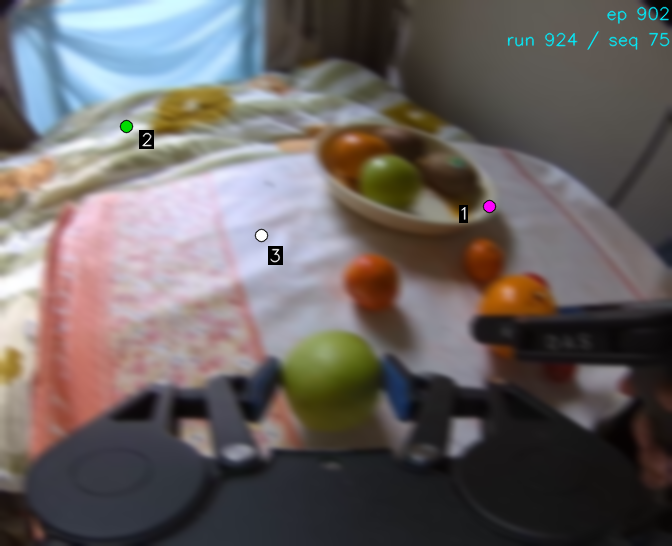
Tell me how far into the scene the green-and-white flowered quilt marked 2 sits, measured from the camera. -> The green-and-white flowered quilt marked 2 sits about 0.709 m away.
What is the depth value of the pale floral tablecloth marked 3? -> Looks like 0.259 m.
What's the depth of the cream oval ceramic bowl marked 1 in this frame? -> 0.269 m.
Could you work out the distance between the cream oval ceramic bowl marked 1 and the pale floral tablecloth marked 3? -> My estimate is 0.217 m.
